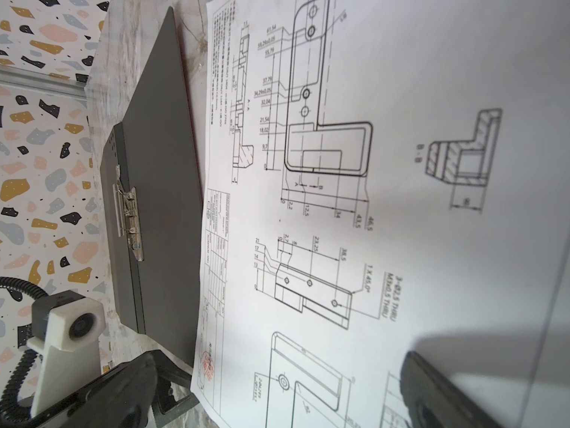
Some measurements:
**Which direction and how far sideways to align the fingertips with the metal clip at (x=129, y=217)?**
21.8 cm left.

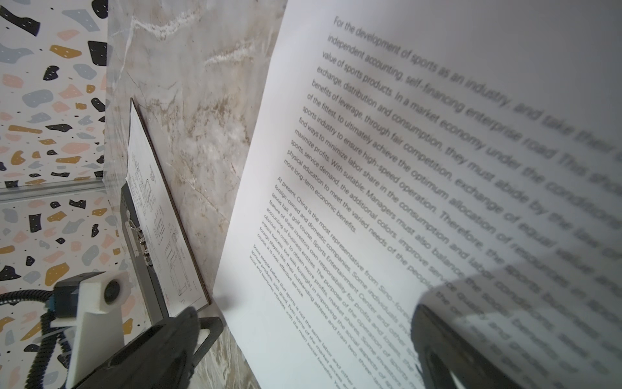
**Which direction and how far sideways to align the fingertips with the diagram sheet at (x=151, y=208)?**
25.4 cm left.

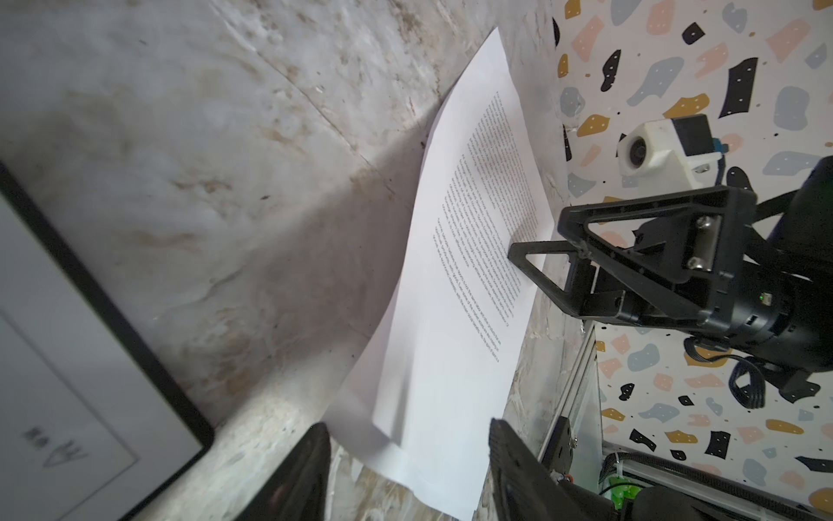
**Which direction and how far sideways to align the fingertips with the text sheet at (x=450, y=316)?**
3.0 cm right.

